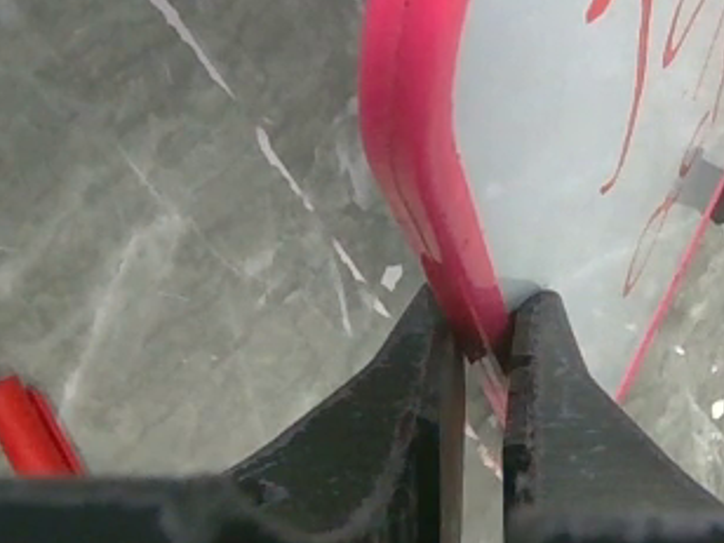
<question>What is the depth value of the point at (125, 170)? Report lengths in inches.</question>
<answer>12.0 in</answer>
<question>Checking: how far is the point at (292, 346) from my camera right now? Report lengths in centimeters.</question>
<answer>32.1 cm</answer>
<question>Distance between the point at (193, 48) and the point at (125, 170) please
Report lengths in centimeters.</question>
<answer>4.2 cm</answer>
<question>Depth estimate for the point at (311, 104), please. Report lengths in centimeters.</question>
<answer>32.4 cm</answer>
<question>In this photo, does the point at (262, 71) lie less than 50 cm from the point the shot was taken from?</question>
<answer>yes</answer>
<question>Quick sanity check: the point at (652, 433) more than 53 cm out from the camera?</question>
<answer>no</answer>
